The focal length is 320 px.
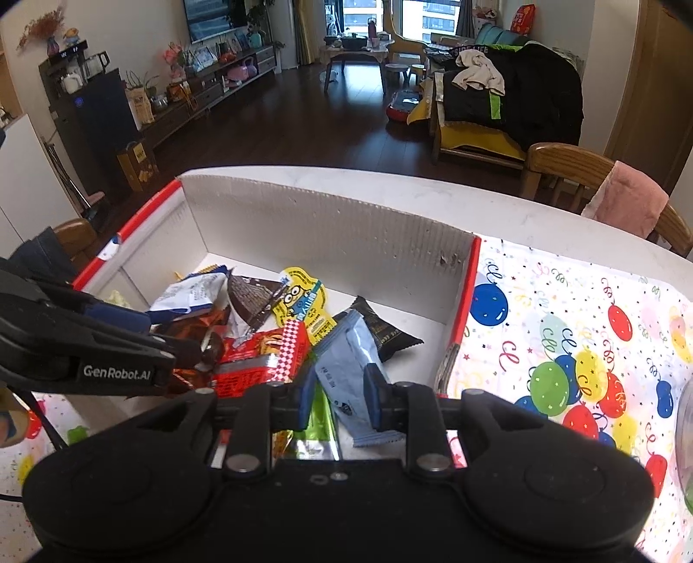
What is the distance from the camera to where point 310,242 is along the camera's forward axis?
10.95 inches

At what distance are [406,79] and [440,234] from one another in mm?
3866

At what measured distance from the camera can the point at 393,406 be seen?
0.303 feet

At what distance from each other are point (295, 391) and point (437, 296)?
188mm

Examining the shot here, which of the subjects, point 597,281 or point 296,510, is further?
point 597,281

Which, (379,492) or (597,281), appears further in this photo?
(597,281)

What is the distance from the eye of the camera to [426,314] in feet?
0.926

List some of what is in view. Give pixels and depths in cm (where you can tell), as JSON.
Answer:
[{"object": "balloon-print cloth", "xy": [563, 325], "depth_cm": 27.2}, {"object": "pink cloth", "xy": [624, 199]}, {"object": "green wrapper", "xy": [318, 416]}, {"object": "open white cardboard box", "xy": [325, 217], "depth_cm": 25.1}, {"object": "clear container", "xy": [687, 433]}]

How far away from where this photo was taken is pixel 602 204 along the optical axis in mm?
506

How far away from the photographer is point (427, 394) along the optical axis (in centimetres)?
9.0

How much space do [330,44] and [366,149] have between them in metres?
1.720

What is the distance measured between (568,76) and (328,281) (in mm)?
1792

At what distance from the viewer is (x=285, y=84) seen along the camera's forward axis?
312.4 cm

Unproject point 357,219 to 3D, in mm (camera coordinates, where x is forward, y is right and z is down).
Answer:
(238, 13, -57)

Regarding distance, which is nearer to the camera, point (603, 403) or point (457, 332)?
point (457, 332)

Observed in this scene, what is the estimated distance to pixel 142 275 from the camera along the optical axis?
0.269m

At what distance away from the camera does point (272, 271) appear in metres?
0.332

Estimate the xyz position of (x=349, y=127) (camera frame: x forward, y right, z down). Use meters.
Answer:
(2.190, 0.071, -1.255)
